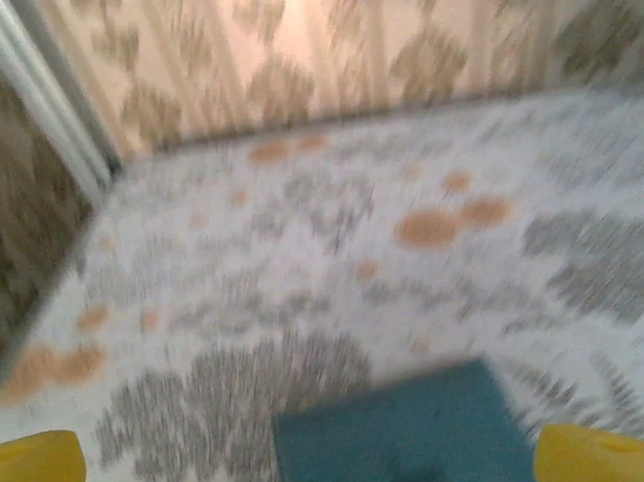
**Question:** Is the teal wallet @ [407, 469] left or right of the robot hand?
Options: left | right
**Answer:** right

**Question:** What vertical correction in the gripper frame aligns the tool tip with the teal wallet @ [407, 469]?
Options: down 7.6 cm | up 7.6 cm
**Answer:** down 7.6 cm

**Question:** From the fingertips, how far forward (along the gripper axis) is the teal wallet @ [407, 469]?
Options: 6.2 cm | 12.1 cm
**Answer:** 6.2 cm

